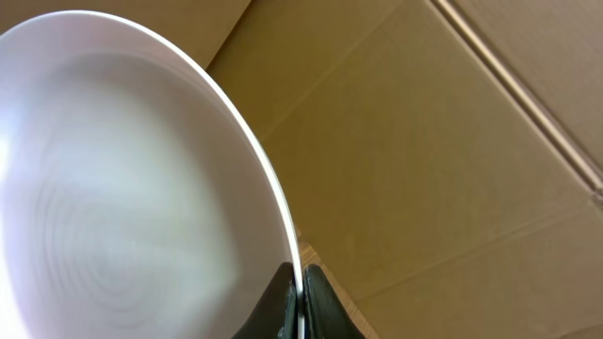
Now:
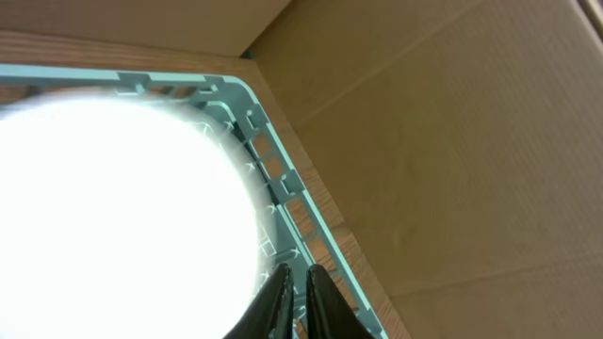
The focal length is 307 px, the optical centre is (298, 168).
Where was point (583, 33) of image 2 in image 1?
[458, 46]
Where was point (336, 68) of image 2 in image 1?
[273, 98]
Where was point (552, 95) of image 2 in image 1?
[448, 99]
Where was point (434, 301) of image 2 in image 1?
[393, 299]
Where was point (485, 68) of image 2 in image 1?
[392, 83]
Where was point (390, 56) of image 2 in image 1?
[314, 82]
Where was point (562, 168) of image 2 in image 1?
[469, 160]
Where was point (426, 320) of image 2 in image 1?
[390, 319]
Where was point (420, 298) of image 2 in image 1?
[381, 298]
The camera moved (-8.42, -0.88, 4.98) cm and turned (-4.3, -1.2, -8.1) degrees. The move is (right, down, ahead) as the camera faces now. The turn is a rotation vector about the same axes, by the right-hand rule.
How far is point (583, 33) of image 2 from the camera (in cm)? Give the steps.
In image 1: (458, 46)
Lens distortion: small
With the camera's turn undone = (458, 46) rotated by (4.3, 1.2, 8.1) degrees = (489, 43)
Shift in x = 489 - 583 = -94 px
Pixels from centre = 489 - 298 = 191 px
Depth = (focal length * move right - pixels from centre * move ahead) / shift = (307 * (-8.42) - 191 * 4.98) / (-94) = (-2584.94 - 951.18) / (-94) = -3536.12 / (-94) = 37.6 cm
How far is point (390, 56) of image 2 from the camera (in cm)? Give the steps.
In image 1: (314, 82)
Lens distortion: small
With the camera's turn undone = (314, 82) rotated by (4.3, 1.2, 8.1) degrees = (335, 60)
Shift in x = 335 - 390 = -55 px
Pixels from centre = 335 - 298 = 37 px
Depth = (focal length * move right - pixels from centre * move ahead) / shift = (307 * (-8.42) - 37 * 4.98) / (-55) = (-2584.94 - 184.26) / (-55) = -2769.2 / (-55) = 50.3 cm
